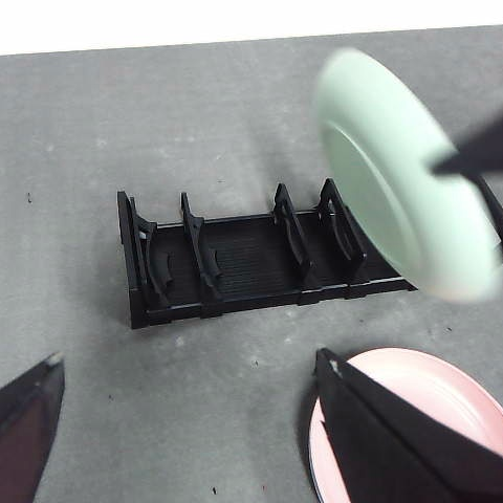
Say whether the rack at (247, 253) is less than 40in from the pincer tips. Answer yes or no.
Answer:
Yes
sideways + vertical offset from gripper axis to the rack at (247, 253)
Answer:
2.5in to the right, 4.7in down
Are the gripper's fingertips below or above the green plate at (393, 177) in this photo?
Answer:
Below
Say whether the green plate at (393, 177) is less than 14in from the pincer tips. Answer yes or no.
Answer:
Yes
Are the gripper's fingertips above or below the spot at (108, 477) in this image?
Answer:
Above
